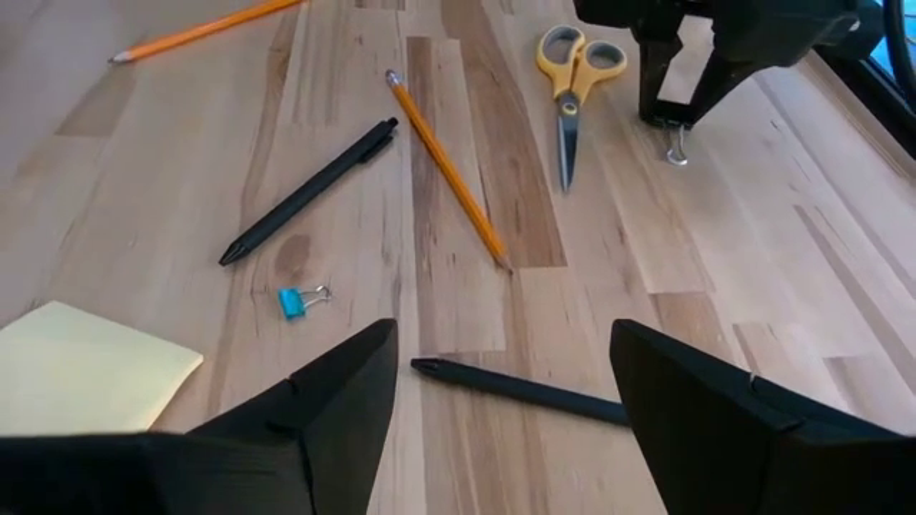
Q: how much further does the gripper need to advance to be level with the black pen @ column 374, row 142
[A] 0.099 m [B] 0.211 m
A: B
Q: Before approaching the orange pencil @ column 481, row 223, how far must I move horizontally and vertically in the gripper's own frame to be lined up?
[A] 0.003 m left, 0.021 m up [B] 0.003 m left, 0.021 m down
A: B
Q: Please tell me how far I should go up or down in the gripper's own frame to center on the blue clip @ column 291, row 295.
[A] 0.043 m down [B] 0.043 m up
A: A
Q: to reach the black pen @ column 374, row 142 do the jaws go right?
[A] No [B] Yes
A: A
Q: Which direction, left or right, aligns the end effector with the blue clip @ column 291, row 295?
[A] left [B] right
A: A
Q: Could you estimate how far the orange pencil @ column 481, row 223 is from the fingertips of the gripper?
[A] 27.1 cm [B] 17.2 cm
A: B
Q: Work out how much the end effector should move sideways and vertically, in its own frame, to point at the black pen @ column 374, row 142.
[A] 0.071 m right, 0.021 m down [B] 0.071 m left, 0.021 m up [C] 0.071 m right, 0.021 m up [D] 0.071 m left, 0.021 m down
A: B
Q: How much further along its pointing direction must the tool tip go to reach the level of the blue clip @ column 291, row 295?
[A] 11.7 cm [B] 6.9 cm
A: A
